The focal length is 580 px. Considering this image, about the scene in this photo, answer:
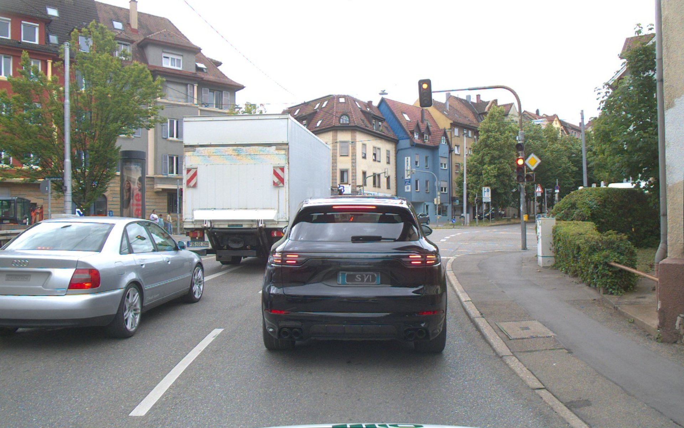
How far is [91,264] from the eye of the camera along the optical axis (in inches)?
241

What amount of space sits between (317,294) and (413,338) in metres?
1.02

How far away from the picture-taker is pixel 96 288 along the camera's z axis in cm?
610

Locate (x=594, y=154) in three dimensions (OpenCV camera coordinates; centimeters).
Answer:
(729, -158, 1696)

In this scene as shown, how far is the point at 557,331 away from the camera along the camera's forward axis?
676cm

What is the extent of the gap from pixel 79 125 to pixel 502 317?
2772 cm

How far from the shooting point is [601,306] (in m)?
8.07

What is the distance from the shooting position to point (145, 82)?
2863cm

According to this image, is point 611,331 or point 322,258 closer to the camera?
point 322,258

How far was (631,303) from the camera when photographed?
7.69 meters

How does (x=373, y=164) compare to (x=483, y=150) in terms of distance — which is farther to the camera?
(x=373, y=164)

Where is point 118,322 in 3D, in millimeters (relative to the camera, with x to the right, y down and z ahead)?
(-2609, 1219, 6545)

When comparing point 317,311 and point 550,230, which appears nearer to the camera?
point 317,311

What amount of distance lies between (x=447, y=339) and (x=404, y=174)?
73.1m

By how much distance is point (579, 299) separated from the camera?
340 inches

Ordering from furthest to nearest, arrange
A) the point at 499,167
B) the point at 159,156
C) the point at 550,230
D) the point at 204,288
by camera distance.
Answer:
the point at 499,167
the point at 159,156
the point at 550,230
the point at 204,288

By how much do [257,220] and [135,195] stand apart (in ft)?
75.5

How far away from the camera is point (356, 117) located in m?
70.9

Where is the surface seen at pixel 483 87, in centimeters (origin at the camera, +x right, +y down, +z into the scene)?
(499, -430, 2109)

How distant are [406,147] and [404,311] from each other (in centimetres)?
7366

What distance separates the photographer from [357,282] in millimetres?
5493

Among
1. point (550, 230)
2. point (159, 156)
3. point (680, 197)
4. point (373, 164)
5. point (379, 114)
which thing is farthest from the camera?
point (379, 114)

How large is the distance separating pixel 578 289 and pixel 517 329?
121 inches
